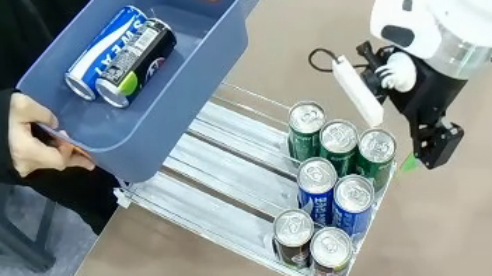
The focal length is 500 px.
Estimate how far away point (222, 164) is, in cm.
81.2
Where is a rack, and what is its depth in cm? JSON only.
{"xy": [227, 178], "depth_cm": 79.9}
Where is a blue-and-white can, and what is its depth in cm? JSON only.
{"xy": [118, 34], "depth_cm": 61.4}
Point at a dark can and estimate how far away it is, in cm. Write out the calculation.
Pixel: (140, 59)
Edges: (106, 100), (168, 25)
Apparent size = √((168 − 106)² + (100 − 25)²) = 97 px
True size ≈ 12.1 cm
Distance = focal length × true size ÷ apparent size = 500 × 12.1 ÷ 97 = 62.4 cm
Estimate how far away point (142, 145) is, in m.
0.534
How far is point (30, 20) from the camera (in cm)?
63.1
